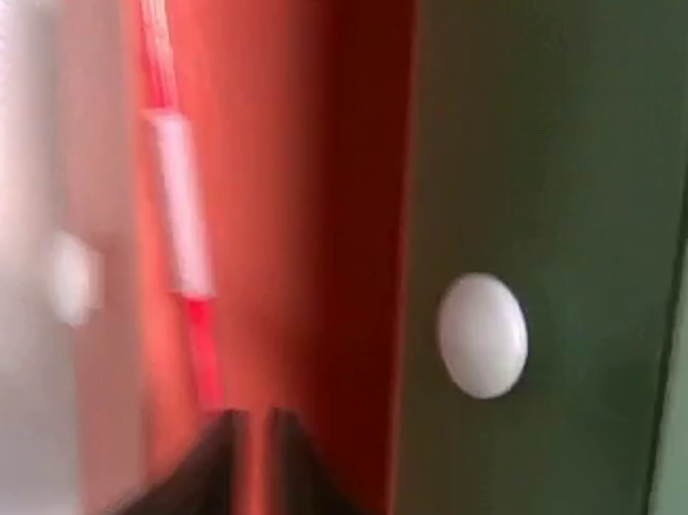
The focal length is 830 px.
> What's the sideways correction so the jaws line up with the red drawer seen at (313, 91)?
To be in line with the red drawer seen at (313, 91), the fingertips should slide 0.5 in to the right.
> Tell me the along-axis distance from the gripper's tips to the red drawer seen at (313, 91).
Depth-wise, along the approach, the red drawer seen at (313, 91) lies in front of the fingers by 4.9 in.
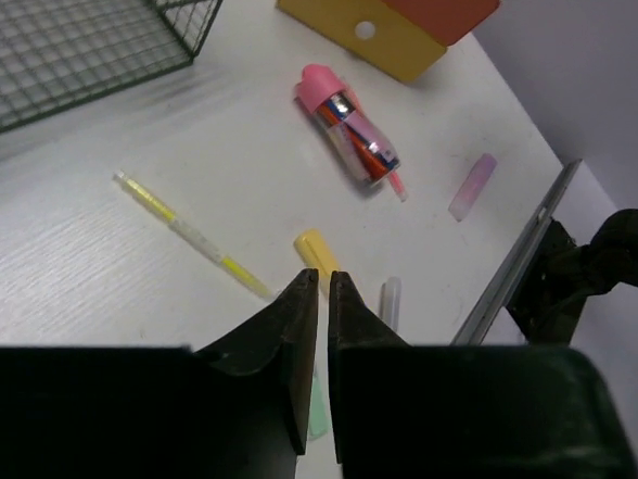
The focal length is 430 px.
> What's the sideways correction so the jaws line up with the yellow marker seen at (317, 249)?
To be in line with the yellow marker seen at (317, 249), the fingertips should slide 0.6 in to the left.
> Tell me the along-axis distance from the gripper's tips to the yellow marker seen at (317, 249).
Depth-wise, along the approach, the yellow marker seen at (317, 249) lies in front of the fingers by 5.7 in.
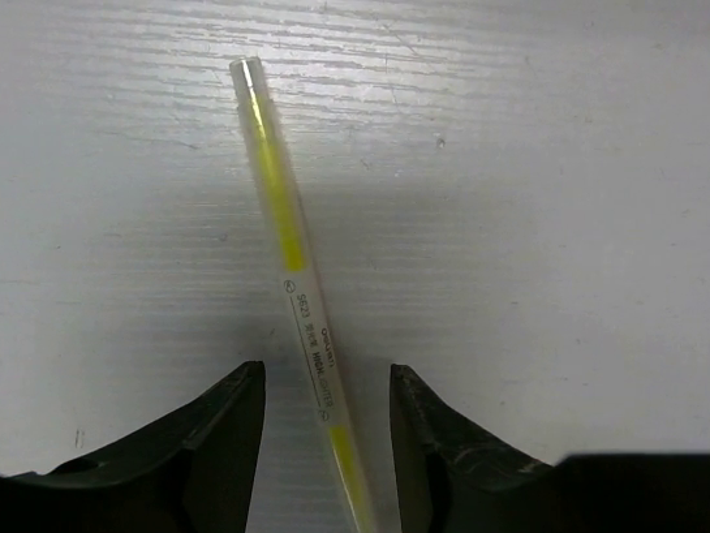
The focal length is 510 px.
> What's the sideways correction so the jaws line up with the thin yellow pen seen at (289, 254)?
To be in line with the thin yellow pen, the fingertips should slide 0.4 in to the left.
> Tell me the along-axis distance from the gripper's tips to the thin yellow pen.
Depth-wise, along the approach, the thin yellow pen lies in front of the fingers by 0.9 in.
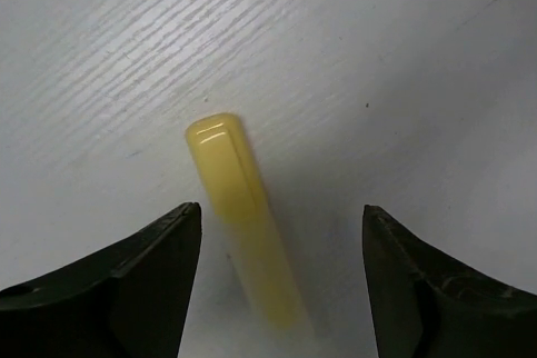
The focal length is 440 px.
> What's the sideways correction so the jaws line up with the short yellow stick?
To be in line with the short yellow stick, the fingertips should slide 0.7 in to the left.
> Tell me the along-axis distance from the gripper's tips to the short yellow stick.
Depth-wise, along the approach, the short yellow stick lies in front of the fingers by 0.8 in.
